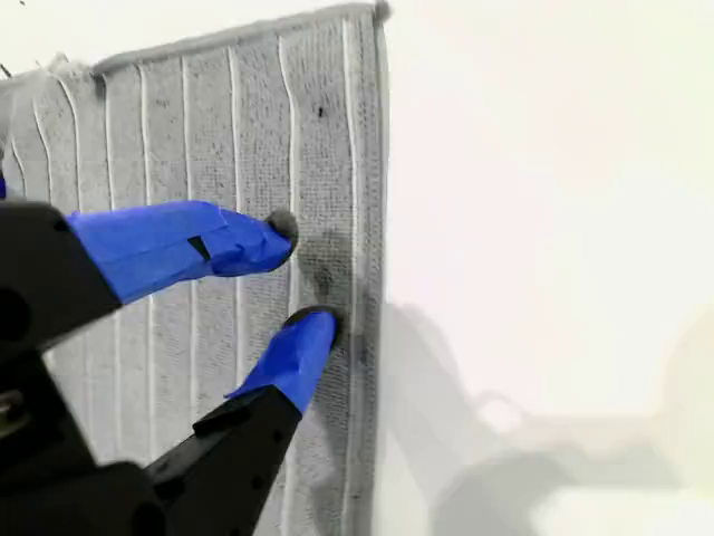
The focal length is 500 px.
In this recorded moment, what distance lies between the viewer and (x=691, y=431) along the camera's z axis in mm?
111

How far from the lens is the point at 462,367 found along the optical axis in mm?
138

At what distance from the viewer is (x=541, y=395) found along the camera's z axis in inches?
5.03

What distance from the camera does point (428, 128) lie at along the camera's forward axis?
13.4 centimetres

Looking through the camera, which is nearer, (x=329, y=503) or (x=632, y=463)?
(x=632, y=463)

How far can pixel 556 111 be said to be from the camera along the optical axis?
0.12 meters

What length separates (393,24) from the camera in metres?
0.14

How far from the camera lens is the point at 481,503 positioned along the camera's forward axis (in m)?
0.14

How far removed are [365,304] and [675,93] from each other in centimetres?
9.1

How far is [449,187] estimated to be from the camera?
13.3 cm

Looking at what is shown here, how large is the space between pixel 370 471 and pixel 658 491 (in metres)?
0.08

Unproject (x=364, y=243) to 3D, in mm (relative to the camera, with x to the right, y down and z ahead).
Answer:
(1, -7, 146)

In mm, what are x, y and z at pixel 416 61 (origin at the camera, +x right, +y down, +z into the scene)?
(15, -54, 133)

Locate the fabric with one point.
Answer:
(224, 134)

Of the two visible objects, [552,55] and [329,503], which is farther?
[329,503]

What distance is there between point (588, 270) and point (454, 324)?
0.120 feet

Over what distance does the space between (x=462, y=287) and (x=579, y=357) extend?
1.30 inches
